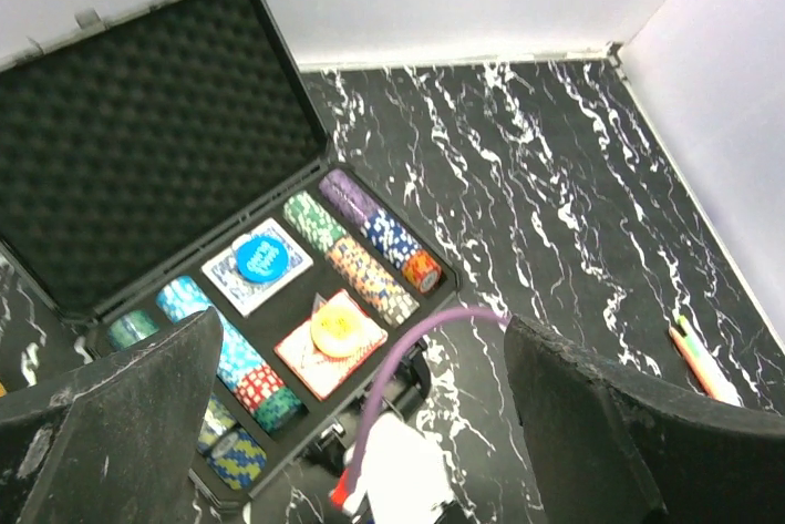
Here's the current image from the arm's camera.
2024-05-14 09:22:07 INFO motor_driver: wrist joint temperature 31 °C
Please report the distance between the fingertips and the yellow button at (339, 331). 304 millimetres
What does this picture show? A gripper's two dark fingers reach over a black, white-veined surface holding a case of colourful poker chips and playing cards, with a purple cable and a marker-like object nearby.
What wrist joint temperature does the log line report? 31 °C
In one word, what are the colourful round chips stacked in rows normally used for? Gambling
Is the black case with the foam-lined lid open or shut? The case is open.
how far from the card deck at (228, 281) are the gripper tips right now 342 millimetres
